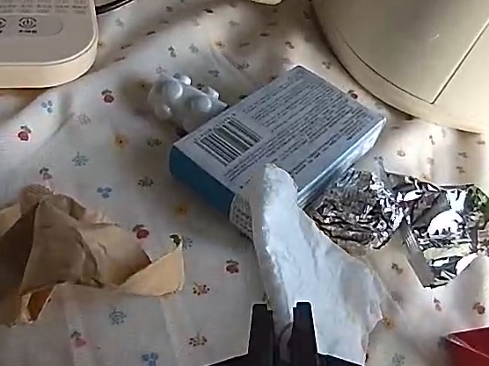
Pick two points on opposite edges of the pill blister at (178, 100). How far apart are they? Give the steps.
Actual size: about 3.8 cm
Edge pixels: (149, 86), (210, 117)
Size in pixels = sqrt((210 - 149)^2 + (117 - 86)^2) = 68 px
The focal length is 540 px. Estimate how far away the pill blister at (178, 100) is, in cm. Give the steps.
Distance from the camera = focal length * actual size / size in pixels = 540 * 3.8 / 68 = 30.2 cm
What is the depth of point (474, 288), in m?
0.300
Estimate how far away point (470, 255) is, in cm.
28.7
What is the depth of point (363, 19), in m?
0.360
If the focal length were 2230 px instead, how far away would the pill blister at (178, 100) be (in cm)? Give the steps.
Distance from the camera = focal length * actual size / size in pixels = 2230 * 3.8 / 68 = 124.6 cm
